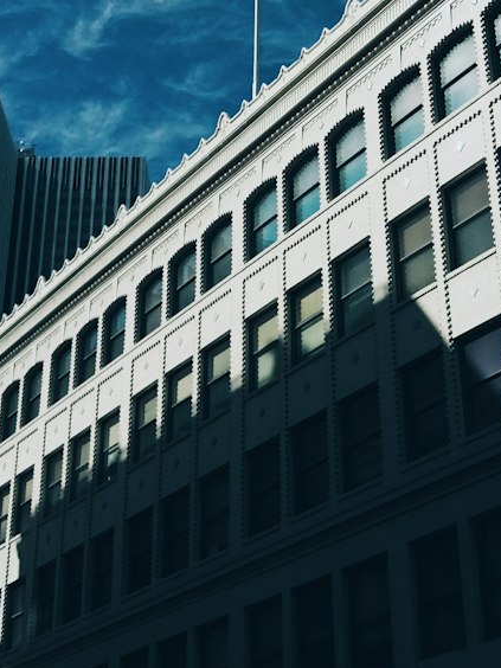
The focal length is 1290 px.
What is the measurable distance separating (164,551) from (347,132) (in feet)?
43.8

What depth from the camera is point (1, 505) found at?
49.6m

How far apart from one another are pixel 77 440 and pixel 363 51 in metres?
17.5

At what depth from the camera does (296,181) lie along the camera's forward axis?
1494 inches

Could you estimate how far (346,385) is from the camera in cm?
3284

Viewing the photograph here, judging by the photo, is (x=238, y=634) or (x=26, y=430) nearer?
(x=238, y=634)

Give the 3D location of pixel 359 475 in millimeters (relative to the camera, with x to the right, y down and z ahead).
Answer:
(2678, 3438, 31917)

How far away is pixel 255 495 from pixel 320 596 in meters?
4.15

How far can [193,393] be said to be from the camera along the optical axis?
129ft

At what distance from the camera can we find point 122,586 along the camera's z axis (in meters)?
39.9

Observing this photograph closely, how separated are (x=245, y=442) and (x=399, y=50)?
1159 cm

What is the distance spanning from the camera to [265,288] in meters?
37.3

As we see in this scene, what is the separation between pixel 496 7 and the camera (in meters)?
31.6

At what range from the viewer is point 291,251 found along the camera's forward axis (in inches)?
1446

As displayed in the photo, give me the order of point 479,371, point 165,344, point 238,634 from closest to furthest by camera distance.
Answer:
point 479,371
point 238,634
point 165,344

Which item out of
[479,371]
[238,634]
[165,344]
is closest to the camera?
[479,371]

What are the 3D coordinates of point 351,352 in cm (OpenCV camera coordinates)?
(257, 45, 3298)

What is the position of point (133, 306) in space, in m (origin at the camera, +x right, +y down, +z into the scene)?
(-3.96, -0.97, 44.20)

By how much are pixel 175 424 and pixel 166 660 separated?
272 inches

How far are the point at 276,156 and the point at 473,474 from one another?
14.2 meters

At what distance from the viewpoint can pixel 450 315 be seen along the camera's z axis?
98.3ft

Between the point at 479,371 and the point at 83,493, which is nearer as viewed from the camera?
the point at 479,371

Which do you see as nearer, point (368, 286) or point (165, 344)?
point (368, 286)
